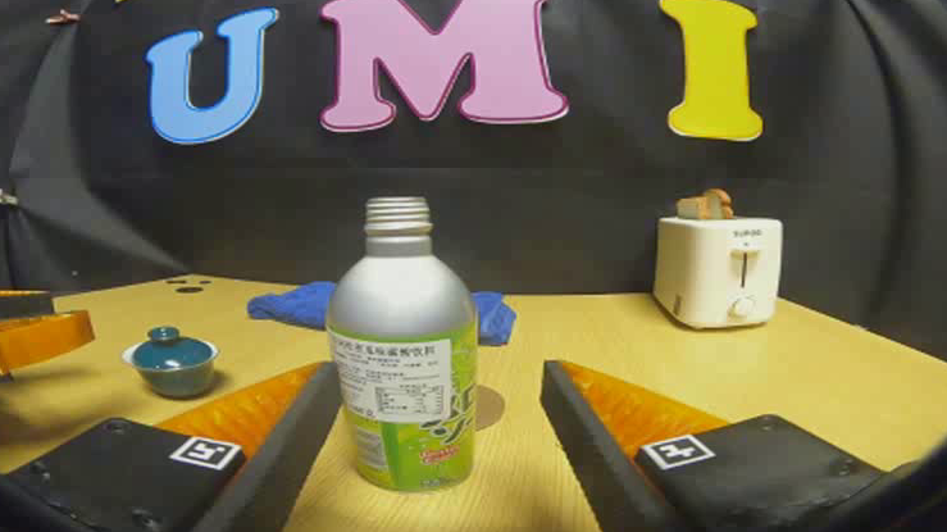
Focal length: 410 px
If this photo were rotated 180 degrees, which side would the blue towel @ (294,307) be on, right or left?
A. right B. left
A. right
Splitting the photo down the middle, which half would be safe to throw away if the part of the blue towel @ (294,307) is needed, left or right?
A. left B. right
B. right
